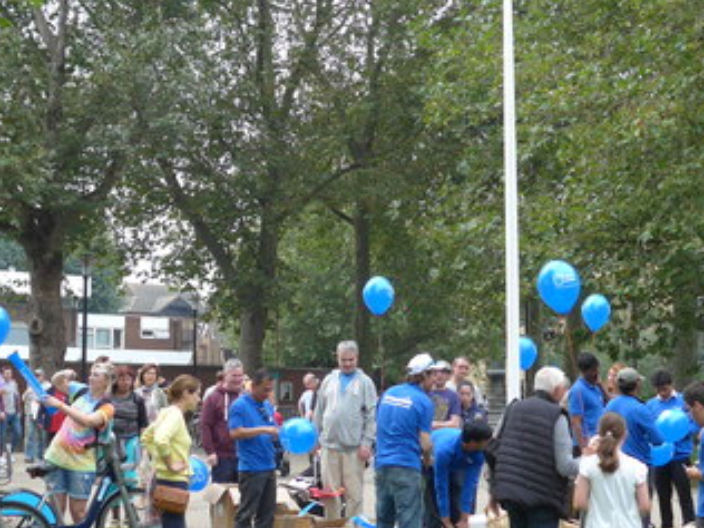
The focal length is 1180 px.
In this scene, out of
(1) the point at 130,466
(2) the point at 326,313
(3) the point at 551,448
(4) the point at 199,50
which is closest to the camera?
(3) the point at 551,448

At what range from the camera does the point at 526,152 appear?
22.1 metres

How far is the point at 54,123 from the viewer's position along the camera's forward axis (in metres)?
27.1

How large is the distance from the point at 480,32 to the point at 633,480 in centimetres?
1844

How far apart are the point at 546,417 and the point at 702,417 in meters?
1.40

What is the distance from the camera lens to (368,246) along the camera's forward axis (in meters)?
37.3

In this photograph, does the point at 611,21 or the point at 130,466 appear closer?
the point at 130,466

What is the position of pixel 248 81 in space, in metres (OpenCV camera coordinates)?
(-2.84, -4.99, 32.17)

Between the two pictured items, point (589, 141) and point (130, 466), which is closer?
point (130, 466)

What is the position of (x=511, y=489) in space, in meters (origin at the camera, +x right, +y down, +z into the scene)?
(1.09, 1.54, 8.24)

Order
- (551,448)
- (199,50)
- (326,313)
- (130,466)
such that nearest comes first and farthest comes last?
(551,448) < (130,466) < (199,50) < (326,313)

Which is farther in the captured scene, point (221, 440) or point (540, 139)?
point (540, 139)

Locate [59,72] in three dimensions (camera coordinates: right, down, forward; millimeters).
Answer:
(-6867, -4492, 27334)

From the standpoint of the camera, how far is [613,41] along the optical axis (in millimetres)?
21306

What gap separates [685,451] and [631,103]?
8852 millimetres

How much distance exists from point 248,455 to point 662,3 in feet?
41.9

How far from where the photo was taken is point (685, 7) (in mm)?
20348

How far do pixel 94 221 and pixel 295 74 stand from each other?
6.94 m

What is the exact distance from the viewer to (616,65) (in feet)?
70.2

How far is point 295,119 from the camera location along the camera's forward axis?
109 ft

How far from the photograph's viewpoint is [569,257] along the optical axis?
69.7 ft

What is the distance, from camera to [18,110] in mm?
26285

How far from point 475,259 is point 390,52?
37.1 ft
